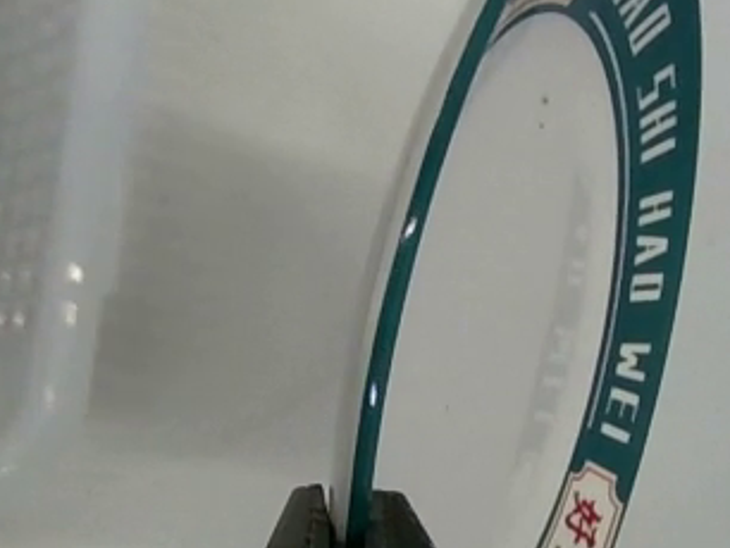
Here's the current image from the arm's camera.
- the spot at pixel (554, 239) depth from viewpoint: 232 millimeters
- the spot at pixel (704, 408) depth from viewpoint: 488 millimeters
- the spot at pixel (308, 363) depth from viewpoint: 380 millimeters
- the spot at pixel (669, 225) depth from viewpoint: 253 millimeters
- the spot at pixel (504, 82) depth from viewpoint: 204 millimeters
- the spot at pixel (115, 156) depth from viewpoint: 252 millimeters
